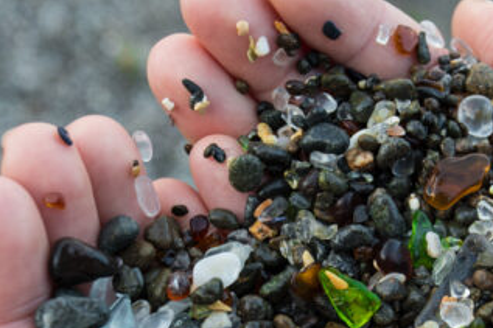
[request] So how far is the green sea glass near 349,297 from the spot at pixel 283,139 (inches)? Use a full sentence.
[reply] The distance separating the green sea glass near 349,297 and the spot at pixel 283,139 is roughly 1.5 in.
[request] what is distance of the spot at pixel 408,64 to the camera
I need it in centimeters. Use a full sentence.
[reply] From where the picture was taken, the spot at pixel 408,64 is about 21.4 cm away.
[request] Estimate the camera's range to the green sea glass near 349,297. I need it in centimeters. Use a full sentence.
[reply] From the lens, the green sea glass near 349,297 is about 19.0 cm away.
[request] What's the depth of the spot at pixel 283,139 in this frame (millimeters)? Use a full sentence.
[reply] The spot at pixel 283,139 appears at a camera distance of 204 mm.
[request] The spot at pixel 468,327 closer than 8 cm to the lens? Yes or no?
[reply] No
